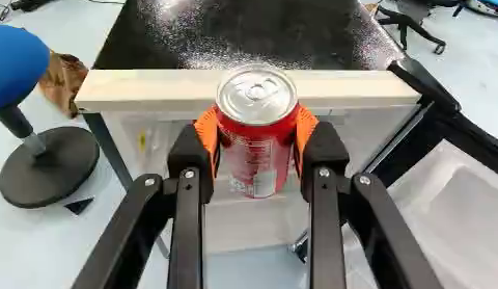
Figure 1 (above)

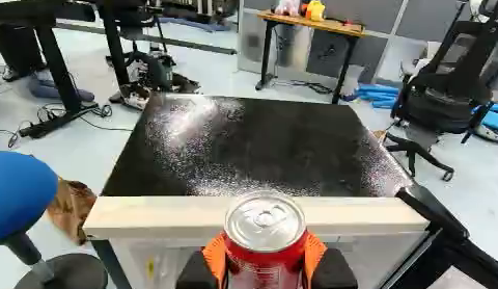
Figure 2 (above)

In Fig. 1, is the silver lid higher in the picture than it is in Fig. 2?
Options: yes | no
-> yes
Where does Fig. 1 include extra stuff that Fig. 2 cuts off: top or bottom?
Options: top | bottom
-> bottom
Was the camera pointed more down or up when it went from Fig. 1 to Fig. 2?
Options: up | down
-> up
